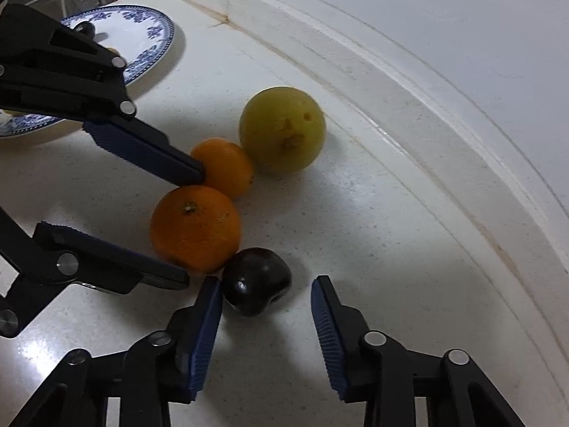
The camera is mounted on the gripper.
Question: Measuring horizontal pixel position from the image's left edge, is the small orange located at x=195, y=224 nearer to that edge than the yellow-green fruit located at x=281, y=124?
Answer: yes

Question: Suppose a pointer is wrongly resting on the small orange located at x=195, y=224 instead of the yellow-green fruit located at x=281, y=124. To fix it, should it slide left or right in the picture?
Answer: right

